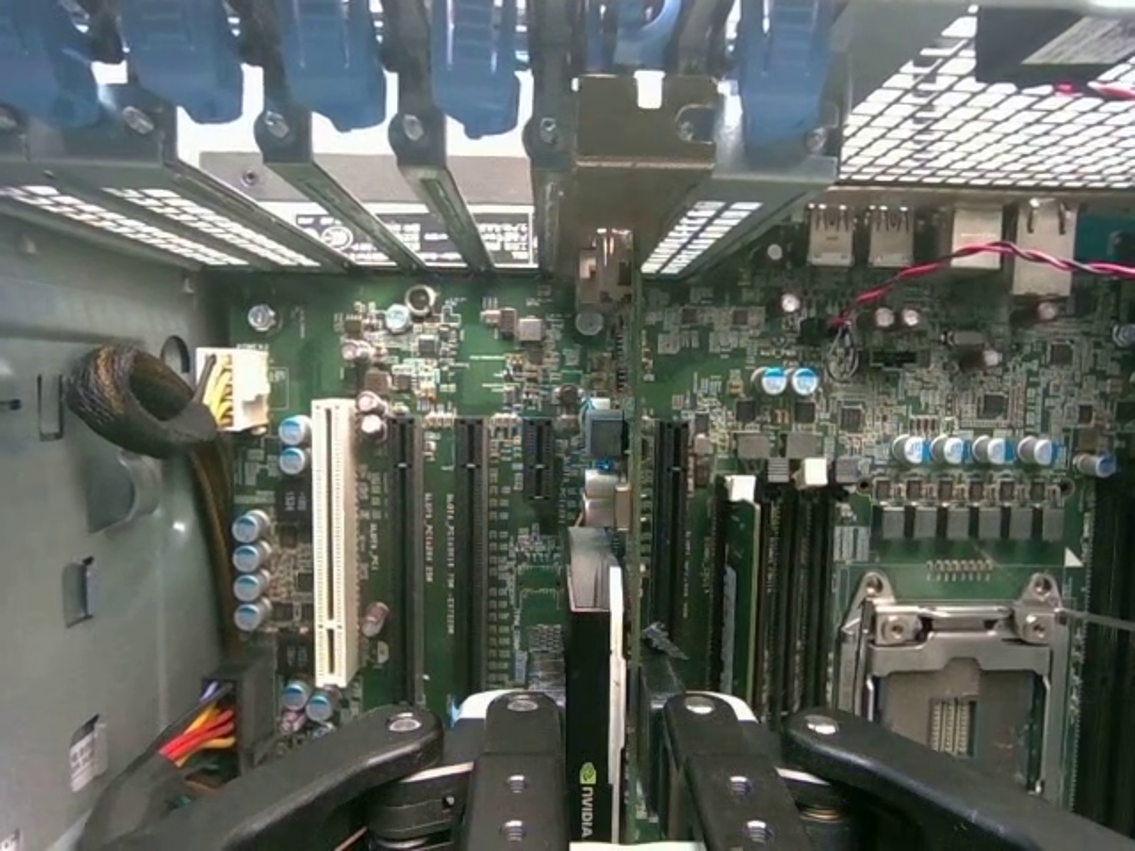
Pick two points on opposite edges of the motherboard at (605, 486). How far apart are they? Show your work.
Real size ≈ 27.3 cm
Edges: (238, 456), (1092, 527)
Apparent size = √((1092 − 238)² + (527 − 456)²) = 857 px
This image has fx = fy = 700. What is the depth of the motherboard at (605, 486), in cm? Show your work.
Distance = focal length × real size / apparent size = 700 × 27.3 / 857 = 22.3 cm
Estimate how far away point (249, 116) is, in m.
0.103
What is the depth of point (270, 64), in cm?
9.8
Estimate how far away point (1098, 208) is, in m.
0.191
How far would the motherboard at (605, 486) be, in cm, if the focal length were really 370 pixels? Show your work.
Distance = focal length × real size / apparent size = 370 × 27.3 / 857 = 11.8 cm
